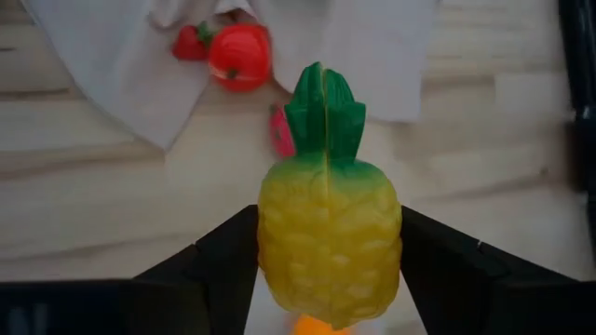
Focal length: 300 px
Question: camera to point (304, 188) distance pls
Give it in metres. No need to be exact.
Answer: 0.08 m.

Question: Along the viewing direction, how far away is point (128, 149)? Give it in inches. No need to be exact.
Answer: 11 in.

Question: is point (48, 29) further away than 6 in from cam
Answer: Yes.

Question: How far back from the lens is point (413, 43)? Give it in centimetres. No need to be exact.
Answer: 35 cm.

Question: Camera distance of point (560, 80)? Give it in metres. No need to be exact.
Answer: 0.40 m.

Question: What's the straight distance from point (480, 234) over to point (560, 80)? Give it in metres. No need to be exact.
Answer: 0.24 m.

